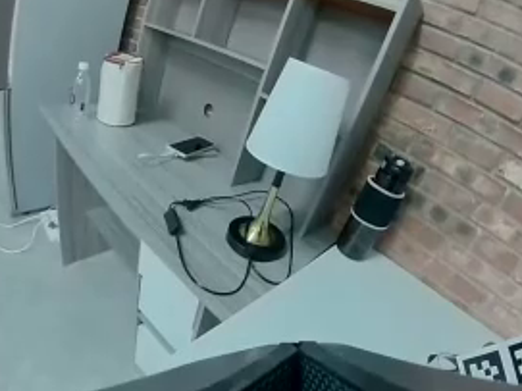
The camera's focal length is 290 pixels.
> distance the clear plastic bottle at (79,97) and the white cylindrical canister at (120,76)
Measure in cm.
15.4 centimeters
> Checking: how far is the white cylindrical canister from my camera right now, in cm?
78.7 centimeters
